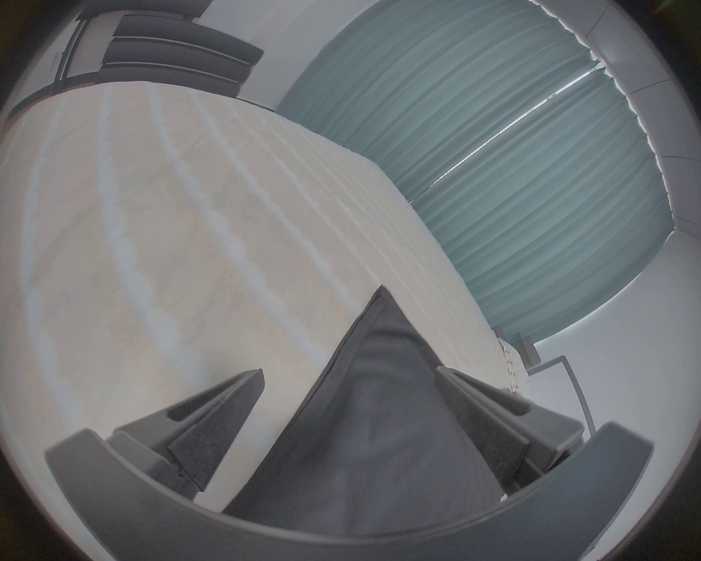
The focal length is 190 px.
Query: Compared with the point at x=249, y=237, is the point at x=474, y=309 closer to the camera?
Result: nope
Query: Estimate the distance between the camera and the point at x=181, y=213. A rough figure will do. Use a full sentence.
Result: Seen from the camera, the point at x=181, y=213 lies at a depth of 12 cm.
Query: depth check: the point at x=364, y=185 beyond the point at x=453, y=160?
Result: nope
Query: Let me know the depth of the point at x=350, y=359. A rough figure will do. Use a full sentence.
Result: From where the picture was taken, the point at x=350, y=359 is about 17 cm away.
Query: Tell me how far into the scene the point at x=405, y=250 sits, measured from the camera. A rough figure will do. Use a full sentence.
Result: The distance between the camera and the point at x=405, y=250 comes out to 46 cm.
